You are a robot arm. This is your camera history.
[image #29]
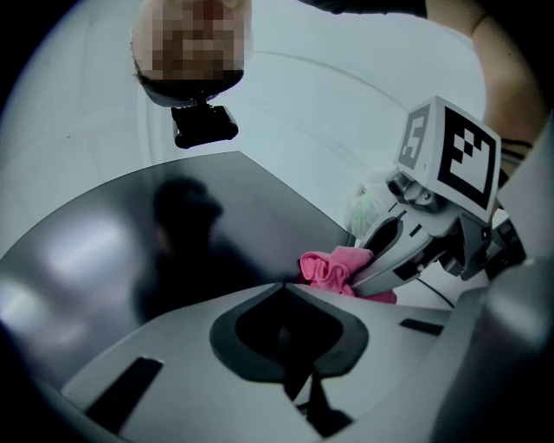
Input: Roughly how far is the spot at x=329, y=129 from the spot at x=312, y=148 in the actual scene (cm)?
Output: approx 11.9 centimetres
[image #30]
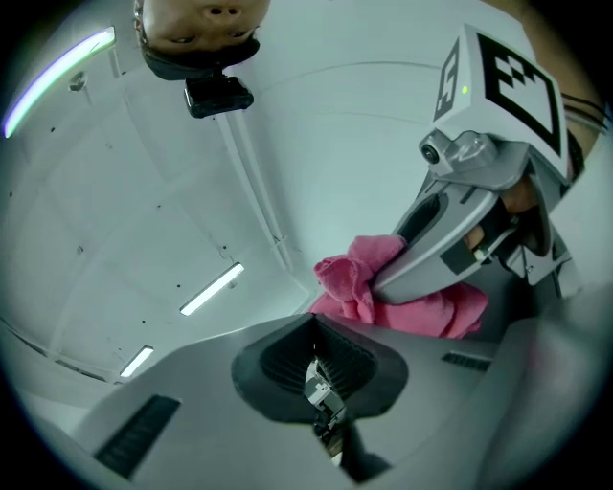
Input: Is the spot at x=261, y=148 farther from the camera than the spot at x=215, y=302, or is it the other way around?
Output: I think the spot at x=215, y=302.
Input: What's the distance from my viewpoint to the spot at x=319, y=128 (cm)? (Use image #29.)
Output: Its depth is about 51.3 centimetres.
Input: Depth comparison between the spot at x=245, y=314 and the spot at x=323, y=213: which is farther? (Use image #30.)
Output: The spot at x=245, y=314 is the more distant one.
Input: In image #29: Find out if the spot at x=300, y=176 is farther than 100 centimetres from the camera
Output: nope
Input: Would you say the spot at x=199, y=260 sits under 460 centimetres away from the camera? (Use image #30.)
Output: yep
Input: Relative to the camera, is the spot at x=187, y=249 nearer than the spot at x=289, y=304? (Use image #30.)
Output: yep
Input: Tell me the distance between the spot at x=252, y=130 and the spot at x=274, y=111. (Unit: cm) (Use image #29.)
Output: I'd say 19.7 centimetres.
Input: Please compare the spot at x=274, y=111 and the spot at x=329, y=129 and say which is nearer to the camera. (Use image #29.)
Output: The spot at x=329, y=129 is nearer the lens.
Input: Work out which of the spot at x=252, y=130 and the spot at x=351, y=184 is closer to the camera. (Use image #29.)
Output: It's the spot at x=351, y=184.
